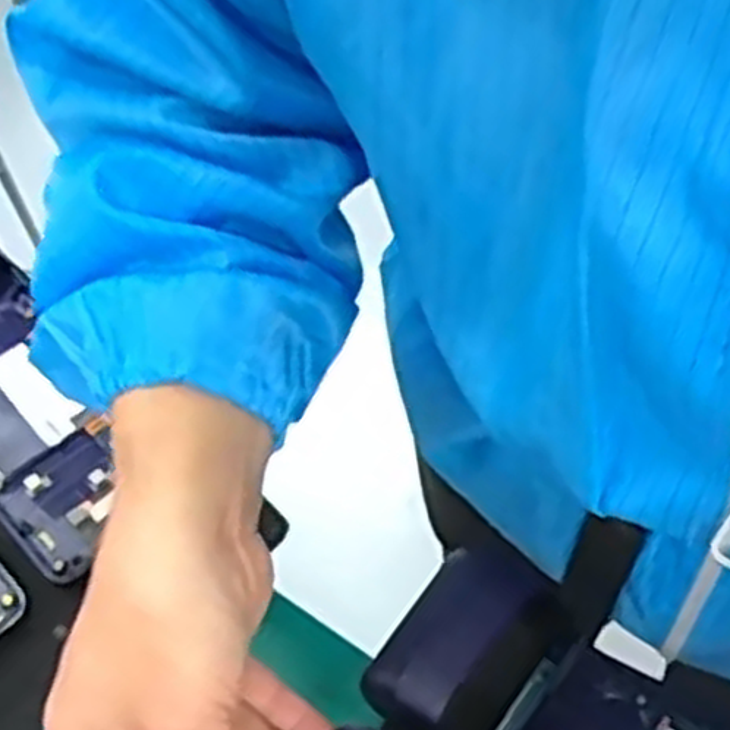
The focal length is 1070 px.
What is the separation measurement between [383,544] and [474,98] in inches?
29.13

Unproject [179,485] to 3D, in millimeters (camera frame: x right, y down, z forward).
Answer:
(-54, 35, 313)

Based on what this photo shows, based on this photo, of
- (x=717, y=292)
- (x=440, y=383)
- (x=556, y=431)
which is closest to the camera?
(x=717, y=292)

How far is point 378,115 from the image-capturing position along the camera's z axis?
243 mm

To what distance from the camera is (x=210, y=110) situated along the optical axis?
0.35 m

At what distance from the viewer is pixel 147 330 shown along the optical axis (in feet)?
1.07

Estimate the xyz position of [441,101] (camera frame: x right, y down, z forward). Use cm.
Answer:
(1.7, -5.7, 24.1)

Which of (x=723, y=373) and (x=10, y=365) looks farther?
(x=10, y=365)

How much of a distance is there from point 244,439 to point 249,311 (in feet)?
0.13

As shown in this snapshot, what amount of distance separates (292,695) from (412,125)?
21.5 cm

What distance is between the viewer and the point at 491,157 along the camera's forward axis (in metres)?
0.25

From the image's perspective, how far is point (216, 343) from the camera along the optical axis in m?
0.33

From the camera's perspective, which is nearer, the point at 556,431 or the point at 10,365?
the point at 556,431

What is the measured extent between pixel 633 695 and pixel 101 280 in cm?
26.7

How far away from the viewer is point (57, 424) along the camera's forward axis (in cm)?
50.7

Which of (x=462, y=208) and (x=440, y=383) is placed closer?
(x=462, y=208)

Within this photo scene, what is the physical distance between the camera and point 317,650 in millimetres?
506

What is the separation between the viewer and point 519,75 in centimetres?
23.6

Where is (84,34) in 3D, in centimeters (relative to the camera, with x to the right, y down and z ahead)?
(-8.9, -10.4, 35.3)

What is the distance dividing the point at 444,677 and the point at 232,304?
0.17 metres

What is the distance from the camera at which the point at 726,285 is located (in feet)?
0.63

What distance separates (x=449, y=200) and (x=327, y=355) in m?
0.12

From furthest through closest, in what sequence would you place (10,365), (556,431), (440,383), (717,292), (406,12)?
(10,365)
(440,383)
(556,431)
(406,12)
(717,292)
